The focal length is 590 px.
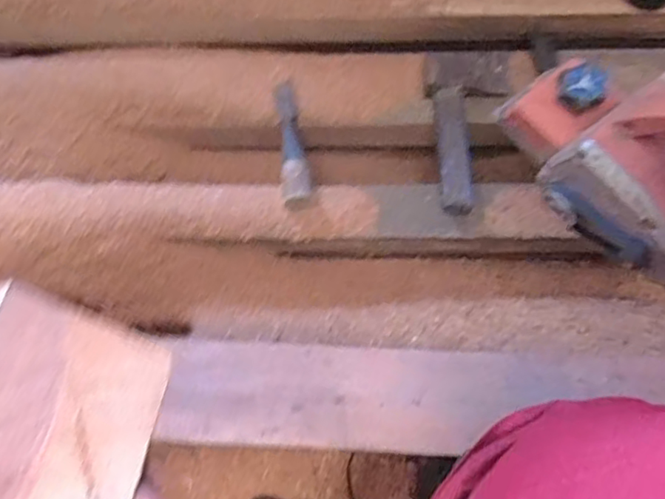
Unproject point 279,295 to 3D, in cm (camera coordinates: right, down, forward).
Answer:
(-7.6, 6.4, 84.0)

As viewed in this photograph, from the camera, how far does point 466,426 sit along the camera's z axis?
71.8cm

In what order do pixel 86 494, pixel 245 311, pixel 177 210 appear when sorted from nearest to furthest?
pixel 86 494 → pixel 177 210 → pixel 245 311

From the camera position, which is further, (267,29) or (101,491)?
(267,29)

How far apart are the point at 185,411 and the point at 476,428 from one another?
355 mm

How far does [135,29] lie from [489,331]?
669mm

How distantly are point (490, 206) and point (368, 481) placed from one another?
813mm

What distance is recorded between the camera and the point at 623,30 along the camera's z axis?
818mm

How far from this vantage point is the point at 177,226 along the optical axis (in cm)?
78.9

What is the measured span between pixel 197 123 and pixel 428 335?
0.446m

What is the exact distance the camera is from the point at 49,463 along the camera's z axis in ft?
0.683

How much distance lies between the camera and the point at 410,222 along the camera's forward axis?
2.542ft

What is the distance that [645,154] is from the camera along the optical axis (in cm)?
44.2

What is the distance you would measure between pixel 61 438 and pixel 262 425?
54.1 cm

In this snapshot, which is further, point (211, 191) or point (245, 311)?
point (245, 311)

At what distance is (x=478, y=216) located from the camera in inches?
30.30

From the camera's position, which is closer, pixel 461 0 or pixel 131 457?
pixel 131 457

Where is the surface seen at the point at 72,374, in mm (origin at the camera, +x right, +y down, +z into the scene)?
(-96, 46, 218)

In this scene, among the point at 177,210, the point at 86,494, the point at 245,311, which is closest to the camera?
the point at 86,494

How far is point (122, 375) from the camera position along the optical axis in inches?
9.01

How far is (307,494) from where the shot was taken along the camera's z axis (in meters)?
1.354

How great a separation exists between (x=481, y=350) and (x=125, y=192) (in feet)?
1.688

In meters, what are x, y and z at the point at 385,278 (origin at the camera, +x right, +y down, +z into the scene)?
(0.076, 0.042, 0.868)
